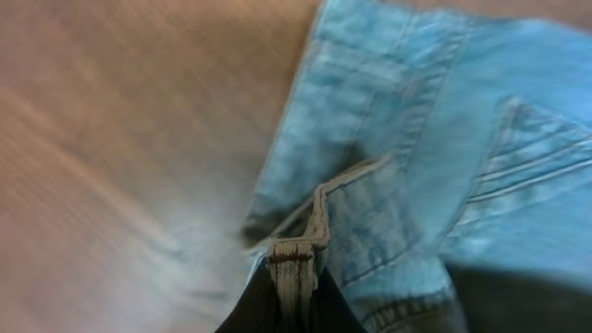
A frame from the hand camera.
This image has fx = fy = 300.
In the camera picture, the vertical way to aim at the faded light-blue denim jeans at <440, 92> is up.
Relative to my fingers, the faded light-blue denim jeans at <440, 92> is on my right.
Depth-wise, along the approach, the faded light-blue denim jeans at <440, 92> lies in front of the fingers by 0.08 m.
